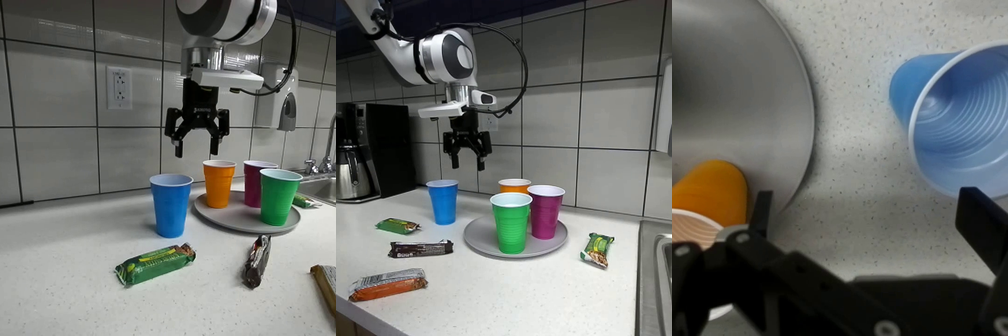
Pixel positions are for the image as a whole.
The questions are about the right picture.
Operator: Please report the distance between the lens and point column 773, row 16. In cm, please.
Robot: ~26.7 cm
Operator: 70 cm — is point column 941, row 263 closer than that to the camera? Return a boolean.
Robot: True
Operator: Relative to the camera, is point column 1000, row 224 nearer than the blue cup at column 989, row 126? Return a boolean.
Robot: True
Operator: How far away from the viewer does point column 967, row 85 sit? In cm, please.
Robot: ~28.2 cm
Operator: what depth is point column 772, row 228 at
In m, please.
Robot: ~0.342 m
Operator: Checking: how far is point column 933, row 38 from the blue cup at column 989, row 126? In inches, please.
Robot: ~3.5 in
